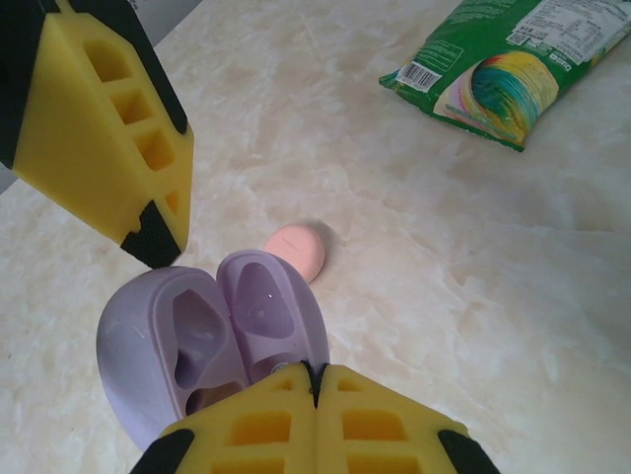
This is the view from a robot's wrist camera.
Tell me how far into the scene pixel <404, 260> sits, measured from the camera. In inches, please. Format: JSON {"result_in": 10.4}
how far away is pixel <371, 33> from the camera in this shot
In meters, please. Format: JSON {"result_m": 0.393}
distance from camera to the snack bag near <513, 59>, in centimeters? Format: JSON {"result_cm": 27.0}
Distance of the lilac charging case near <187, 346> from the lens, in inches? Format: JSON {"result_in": 3.3}
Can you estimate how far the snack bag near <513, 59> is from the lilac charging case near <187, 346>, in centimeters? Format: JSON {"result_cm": 29.1}
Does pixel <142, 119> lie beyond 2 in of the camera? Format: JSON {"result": true}
